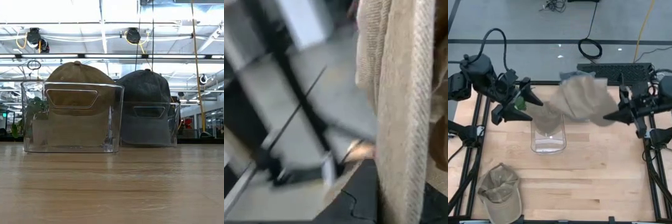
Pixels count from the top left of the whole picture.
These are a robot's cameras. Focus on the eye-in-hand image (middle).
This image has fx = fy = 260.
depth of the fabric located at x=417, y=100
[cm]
6.6
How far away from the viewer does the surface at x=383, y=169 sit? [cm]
8.3
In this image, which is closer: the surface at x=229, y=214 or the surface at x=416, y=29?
surface at x=416, y=29
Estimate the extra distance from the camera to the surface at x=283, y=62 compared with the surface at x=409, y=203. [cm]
62.7
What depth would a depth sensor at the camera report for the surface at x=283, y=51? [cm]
68.4
